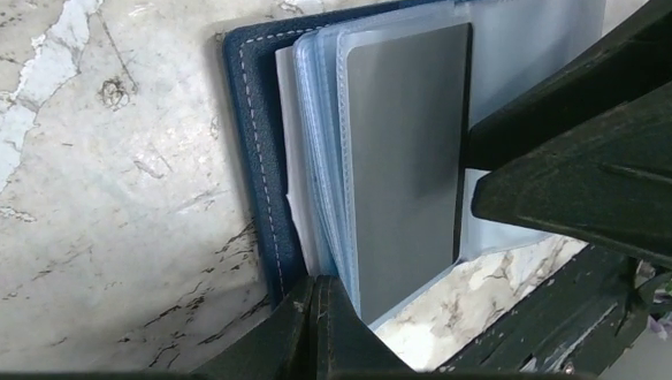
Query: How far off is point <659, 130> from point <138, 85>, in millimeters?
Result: 128 mm
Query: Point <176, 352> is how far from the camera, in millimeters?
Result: 133 mm
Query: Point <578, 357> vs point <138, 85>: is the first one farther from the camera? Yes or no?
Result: yes
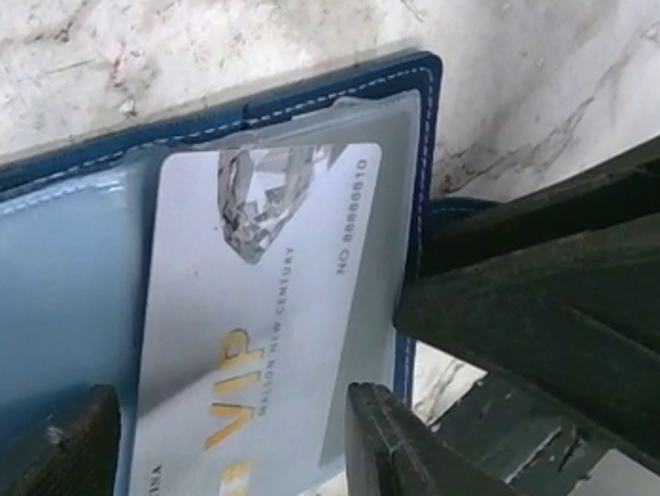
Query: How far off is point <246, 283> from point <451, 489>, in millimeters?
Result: 73 mm
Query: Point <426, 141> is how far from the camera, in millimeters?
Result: 194 mm
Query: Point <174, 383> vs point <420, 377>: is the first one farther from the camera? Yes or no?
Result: no
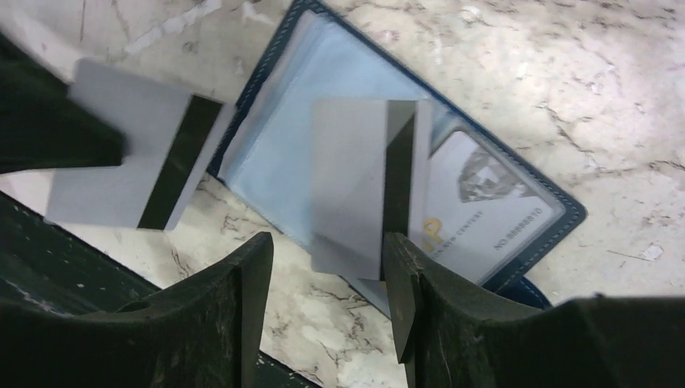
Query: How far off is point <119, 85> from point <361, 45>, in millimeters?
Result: 94 mm
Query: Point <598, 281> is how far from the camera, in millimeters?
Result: 160 mm
